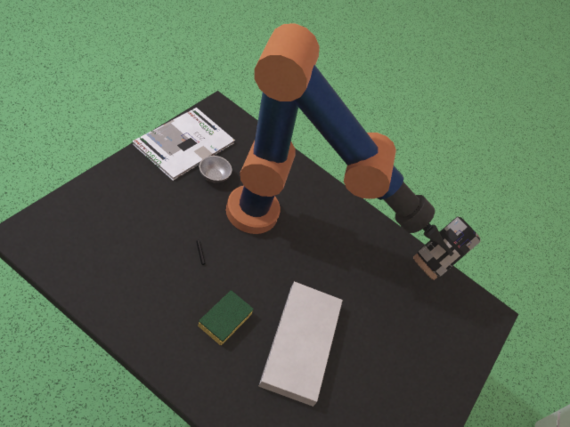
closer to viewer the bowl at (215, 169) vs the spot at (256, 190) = the spot at (256, 190)
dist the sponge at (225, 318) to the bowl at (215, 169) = 0.4 m
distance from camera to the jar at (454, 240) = 1.3 m
